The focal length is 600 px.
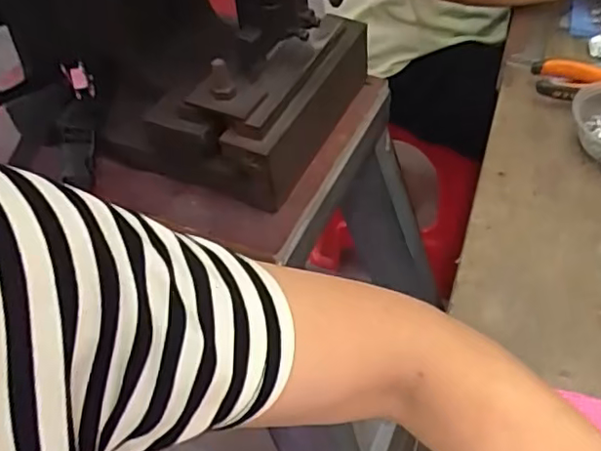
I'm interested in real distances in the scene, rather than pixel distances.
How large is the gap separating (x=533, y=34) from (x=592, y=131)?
226 mm

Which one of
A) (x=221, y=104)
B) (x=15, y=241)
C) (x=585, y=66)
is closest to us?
(x=15, y=241)

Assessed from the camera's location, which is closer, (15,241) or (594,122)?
(15,241)

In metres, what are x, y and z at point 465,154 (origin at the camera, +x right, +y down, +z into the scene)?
(0.296, -0.126, 1.027)

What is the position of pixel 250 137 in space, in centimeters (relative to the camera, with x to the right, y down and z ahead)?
(-3.8, -7.7, 54.2)

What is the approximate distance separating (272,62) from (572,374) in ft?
1.354

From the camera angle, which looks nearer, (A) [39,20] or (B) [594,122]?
(B) [594,122]

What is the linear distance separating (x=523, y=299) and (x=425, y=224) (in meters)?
0.730

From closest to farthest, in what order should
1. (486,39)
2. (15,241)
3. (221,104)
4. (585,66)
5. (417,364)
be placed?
(15,241)
(417,364)
(221,104)
(585,66)
(486,39)

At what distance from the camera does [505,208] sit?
529 mm

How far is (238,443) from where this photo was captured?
966mm

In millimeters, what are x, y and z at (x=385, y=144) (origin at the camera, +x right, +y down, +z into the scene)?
(114, -104, 768)

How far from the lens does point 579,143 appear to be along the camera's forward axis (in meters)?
0.558

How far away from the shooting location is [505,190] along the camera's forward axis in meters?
0.541

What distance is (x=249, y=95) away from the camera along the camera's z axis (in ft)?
1.849

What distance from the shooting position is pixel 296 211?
59.9 cm

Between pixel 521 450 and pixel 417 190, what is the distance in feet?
2.885

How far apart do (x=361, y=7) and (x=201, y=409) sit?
0.797m

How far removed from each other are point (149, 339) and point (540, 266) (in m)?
0.359

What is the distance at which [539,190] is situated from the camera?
535 mm

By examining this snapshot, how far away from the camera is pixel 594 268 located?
469mm

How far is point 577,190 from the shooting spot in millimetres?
530
